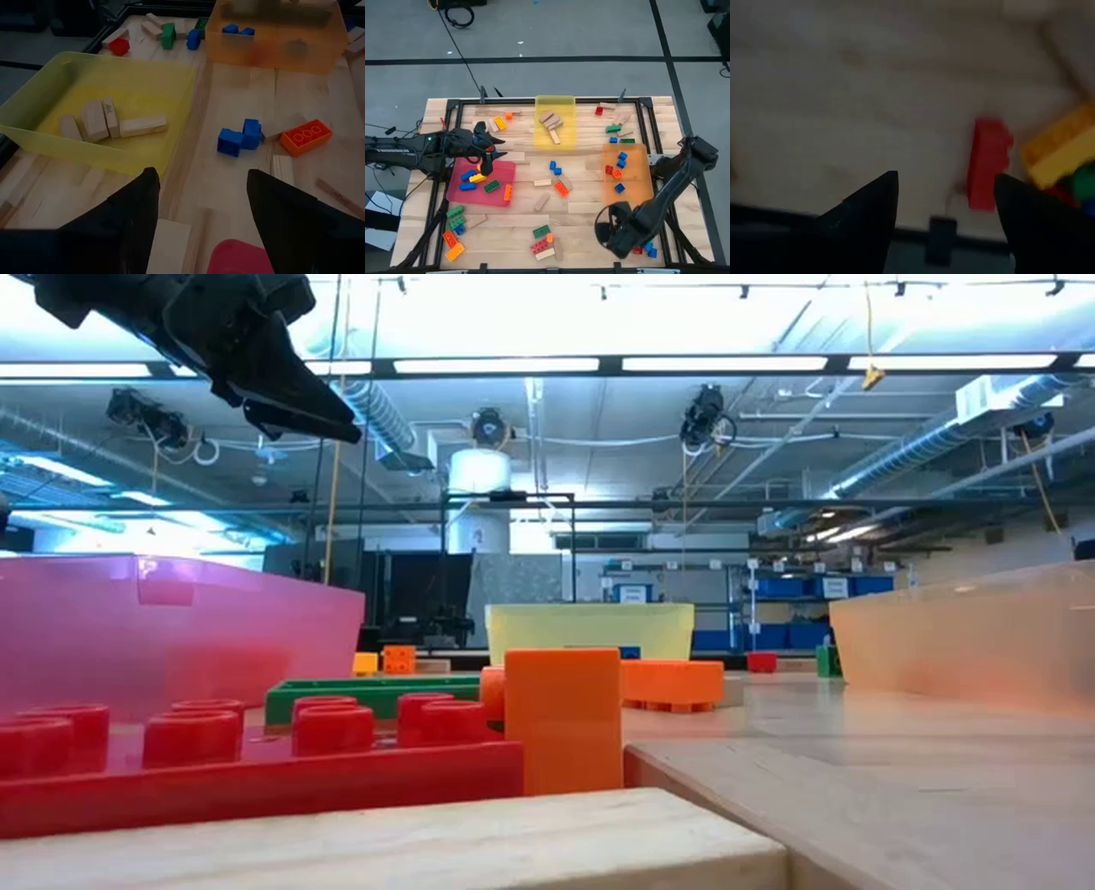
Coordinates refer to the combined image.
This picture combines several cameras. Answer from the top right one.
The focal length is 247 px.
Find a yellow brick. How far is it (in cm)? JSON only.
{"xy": [1071, 145], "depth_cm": 16.0}
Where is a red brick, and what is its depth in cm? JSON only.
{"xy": [988, 171], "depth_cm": 17.3}
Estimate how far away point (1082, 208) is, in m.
0.18
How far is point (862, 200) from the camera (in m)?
0.07
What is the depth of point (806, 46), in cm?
17.9
